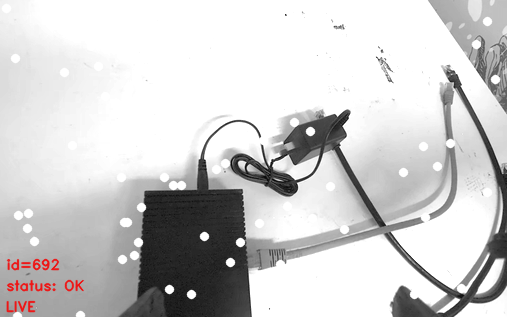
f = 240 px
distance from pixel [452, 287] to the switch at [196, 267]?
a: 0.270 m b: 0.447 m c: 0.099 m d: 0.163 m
a: 0.270 m
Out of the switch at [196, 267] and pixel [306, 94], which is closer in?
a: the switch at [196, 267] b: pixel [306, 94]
a: the switch at [196, 267]
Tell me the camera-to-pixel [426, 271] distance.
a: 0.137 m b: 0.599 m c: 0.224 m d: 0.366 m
c: 0.224 m
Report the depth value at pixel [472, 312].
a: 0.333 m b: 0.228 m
b: 0.228 m
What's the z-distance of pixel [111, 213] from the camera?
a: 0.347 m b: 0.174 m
b: 0.174 m
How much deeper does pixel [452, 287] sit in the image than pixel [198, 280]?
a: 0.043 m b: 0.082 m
b: 0.082 m
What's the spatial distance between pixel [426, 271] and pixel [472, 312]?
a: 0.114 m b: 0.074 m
b: 0.074 m
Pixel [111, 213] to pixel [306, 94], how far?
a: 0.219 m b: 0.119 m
a: 0.219 m
